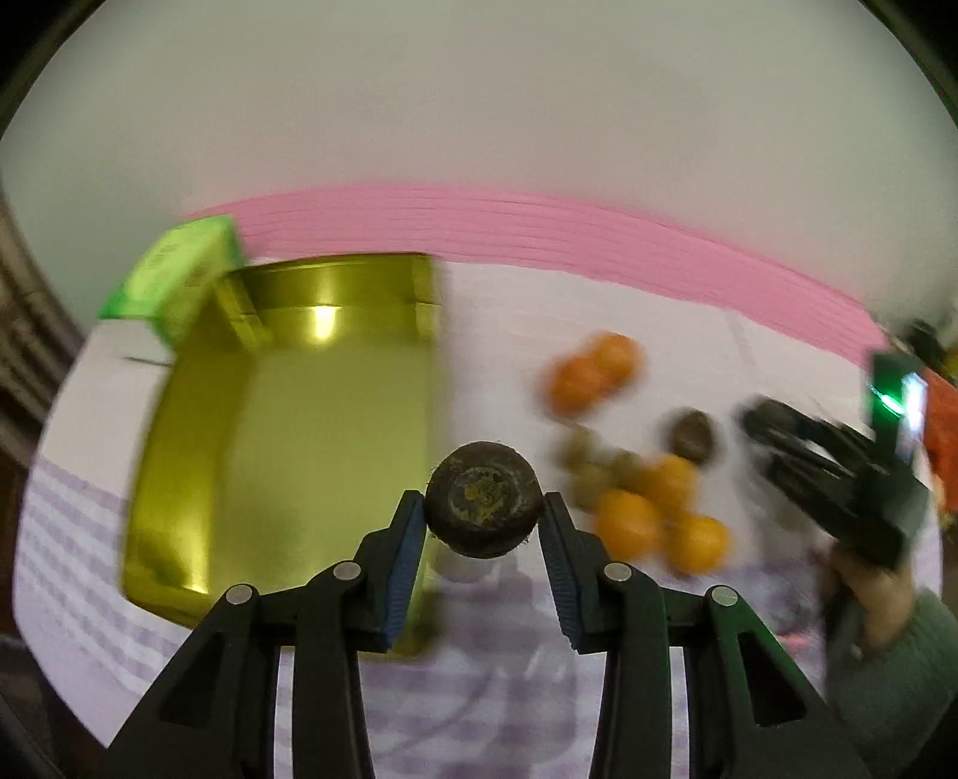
> Is the dark round fruit at (483, 506) more than 6 centimetres wide, edge to edge? (Y/N)
N
> the depth at the dark round fruit at (483, 506)?
Around 11 centimetres
